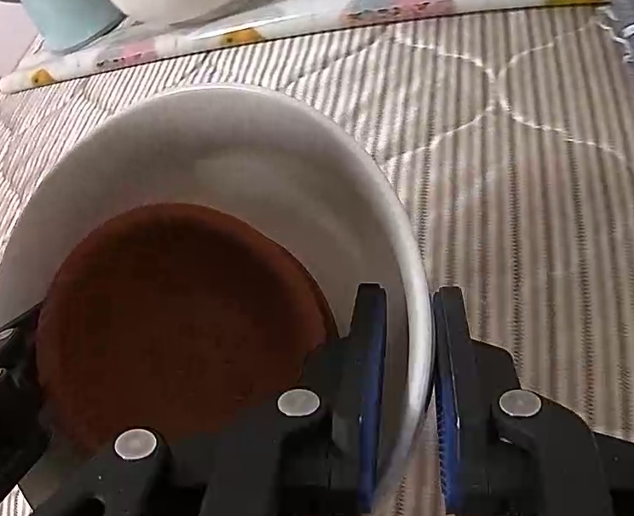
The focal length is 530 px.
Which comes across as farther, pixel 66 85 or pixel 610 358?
pixel 66 85

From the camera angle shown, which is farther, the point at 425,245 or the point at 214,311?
the point at 425,245

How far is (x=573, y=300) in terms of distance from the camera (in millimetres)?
218

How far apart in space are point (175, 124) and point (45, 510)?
0.333ft

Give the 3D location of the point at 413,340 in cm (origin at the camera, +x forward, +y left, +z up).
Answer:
(9.0, -1.7, -1.5)

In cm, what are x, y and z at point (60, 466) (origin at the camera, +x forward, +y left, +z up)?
(11.8, 6.8, -5.6)

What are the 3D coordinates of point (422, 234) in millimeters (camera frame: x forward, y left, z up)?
(261, -53, 12)

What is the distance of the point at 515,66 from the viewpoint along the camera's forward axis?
0.943 ft

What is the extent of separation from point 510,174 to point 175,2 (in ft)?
0.918

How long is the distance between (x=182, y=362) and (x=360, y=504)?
0.242 feet

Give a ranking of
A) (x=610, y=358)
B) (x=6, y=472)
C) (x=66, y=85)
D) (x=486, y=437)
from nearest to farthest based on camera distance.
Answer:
(x=486, y=437) < (x=6, y=472) < (x=610, y=358) < (x=66, y=85)

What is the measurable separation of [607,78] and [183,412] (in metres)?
0.282

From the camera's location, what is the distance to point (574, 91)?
0.869ft

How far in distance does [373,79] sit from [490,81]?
7.6cm

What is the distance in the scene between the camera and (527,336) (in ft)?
0.720

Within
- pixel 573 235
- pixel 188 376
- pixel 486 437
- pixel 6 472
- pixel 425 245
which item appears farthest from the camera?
pixel 425 245

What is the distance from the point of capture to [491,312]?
0.231 metres

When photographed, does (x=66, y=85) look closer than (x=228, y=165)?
No

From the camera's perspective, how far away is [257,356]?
0.130 metres

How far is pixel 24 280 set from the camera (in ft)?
0.443

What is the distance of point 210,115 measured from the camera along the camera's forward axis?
13.1 centimetres

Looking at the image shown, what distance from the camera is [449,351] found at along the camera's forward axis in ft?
0.300

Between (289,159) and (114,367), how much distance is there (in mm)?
70
